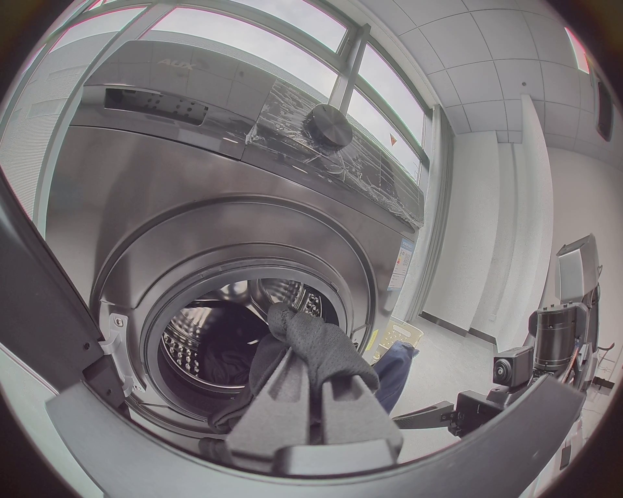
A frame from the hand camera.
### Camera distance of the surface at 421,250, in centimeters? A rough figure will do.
161cm

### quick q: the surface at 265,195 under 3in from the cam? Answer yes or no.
no

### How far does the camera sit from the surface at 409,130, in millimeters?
1440mm

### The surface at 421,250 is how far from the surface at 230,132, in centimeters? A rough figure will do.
195cm

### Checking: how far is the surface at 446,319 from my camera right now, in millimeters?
1749mm

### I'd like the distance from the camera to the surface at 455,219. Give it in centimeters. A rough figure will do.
187cm

